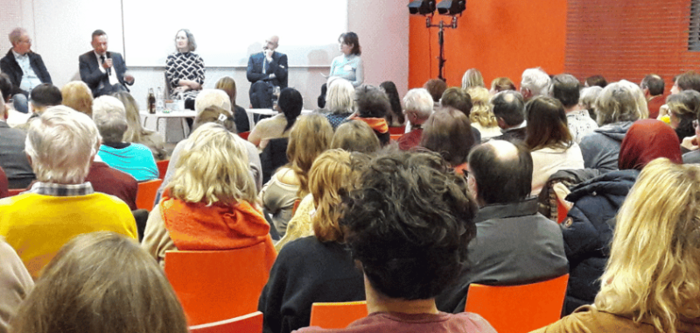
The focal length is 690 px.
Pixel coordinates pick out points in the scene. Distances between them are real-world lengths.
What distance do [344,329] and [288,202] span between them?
2.37m

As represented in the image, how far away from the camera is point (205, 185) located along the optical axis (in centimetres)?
276

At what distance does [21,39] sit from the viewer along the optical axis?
884 centimetres

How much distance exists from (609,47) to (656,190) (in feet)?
25.6

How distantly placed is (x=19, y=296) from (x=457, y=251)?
3.94ft

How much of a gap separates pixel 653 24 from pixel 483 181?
6.70 m

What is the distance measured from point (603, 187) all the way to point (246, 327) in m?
1.65

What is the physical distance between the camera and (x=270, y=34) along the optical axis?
1093 centimetres

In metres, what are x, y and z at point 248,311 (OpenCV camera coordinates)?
(-0.41, 0.58, 2.75)

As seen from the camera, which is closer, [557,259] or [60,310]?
[60,310]

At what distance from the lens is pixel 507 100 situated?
14.9ft

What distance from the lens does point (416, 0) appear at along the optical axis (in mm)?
10734

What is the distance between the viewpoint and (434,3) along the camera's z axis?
10453 millimetres

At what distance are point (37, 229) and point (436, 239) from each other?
71.2 inches

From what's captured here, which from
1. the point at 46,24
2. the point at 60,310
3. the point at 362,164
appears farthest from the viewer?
the point at 46,24

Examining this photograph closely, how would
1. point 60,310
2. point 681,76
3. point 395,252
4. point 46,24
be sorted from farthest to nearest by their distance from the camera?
1. point 46,24
2. point 681,76
3. point 395,252
4. point 60,310

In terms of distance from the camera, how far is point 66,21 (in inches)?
415

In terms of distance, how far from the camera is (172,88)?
912cm

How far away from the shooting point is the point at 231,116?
4.80 m

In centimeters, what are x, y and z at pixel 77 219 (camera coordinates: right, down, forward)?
(-103, 20, 260)

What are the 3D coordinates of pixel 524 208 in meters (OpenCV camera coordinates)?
(0.61, 0.15, 2.41)

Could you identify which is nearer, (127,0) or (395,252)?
(395,252)

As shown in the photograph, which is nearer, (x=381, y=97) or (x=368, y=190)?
(x=368, y=190)
